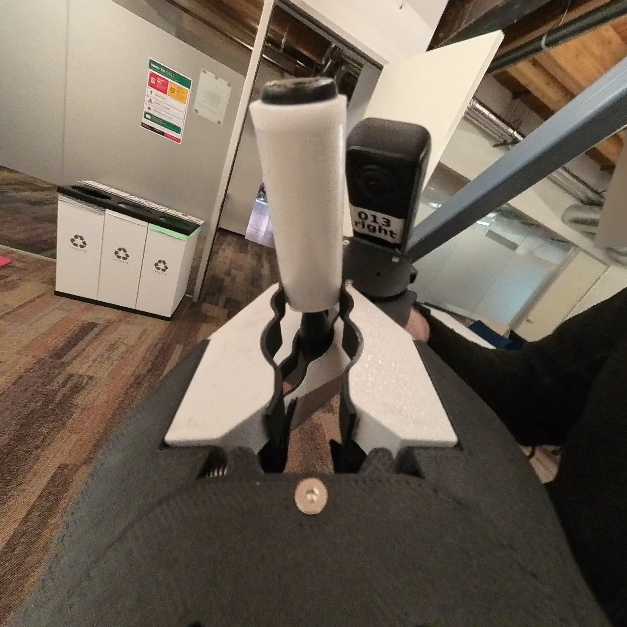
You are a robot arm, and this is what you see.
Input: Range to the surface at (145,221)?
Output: roughly 179.8 centimetres
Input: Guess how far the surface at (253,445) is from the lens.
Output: roughly 7.0 centimetres
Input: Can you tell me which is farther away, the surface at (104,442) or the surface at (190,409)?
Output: the surface at (104,442)
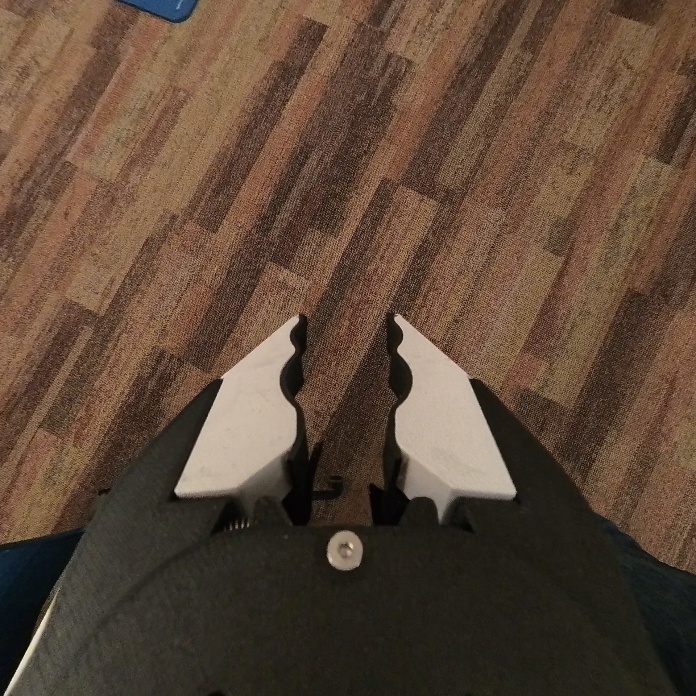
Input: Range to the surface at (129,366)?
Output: roughly 115.8 centimetres
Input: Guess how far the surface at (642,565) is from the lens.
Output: roughly 42.1 centimetres
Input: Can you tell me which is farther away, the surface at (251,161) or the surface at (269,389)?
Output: the surface at (251,161)
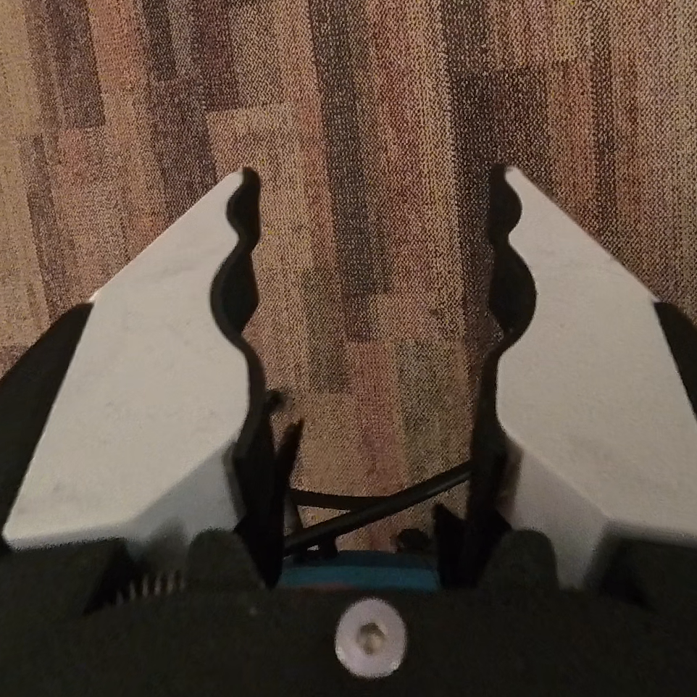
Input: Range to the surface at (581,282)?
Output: roughly 9.3 centimetres
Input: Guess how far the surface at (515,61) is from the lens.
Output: roughly 94.1 centimetres
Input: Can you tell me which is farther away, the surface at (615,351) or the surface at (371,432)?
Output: the surface at (371,432)
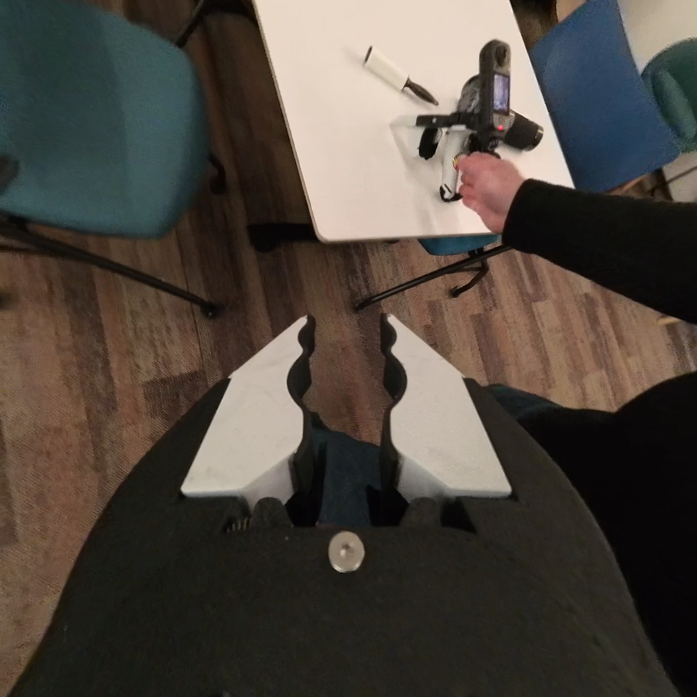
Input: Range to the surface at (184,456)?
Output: roughly 6.9 centimetres
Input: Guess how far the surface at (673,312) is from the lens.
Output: roughly 32.8 centimetres
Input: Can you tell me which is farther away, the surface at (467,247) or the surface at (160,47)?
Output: the surface at (467,247)
